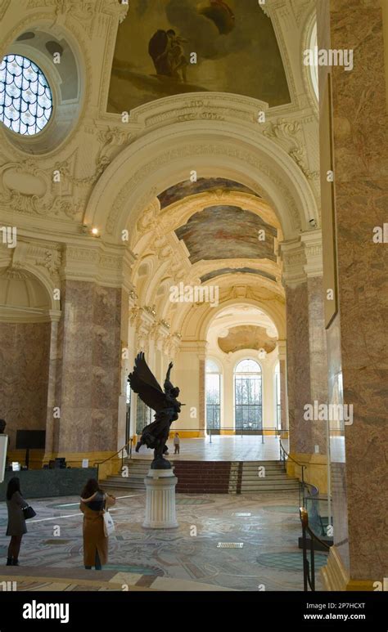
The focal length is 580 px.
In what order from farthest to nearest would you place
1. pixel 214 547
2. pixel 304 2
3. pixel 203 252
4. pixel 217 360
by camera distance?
pixel 217 360 > pixel 203 252 > pixel 304 2 > pixel 214 547

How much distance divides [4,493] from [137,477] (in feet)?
14.6

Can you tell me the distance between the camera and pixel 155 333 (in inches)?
1224

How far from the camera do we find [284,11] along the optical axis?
53.4 ft

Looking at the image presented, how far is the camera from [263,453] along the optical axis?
23.5m

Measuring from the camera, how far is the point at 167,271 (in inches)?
1168

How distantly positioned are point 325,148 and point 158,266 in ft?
71.5

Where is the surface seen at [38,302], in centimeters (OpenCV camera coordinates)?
(-476, -43, 1789)

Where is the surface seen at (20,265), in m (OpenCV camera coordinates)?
(-5.01, -1.46, 16.81)

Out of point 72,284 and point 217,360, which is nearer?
point 72,284

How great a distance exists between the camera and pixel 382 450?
4.64m

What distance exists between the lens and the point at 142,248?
2470cm

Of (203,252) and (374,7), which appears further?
(203,252)

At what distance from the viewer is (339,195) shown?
5109 mm

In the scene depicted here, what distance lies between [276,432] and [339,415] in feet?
128

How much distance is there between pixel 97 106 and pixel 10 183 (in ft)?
12.1

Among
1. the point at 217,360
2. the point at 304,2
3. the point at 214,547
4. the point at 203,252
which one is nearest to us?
the point at 214,547

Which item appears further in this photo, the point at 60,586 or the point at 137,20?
the point at 137,20

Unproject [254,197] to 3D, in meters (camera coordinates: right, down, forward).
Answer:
(2.52, -4.98, 24.45)

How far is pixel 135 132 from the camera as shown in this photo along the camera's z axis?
1841cm

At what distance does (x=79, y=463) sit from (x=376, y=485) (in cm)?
1328

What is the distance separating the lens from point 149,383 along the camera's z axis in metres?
11.7

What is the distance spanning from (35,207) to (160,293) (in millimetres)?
14478
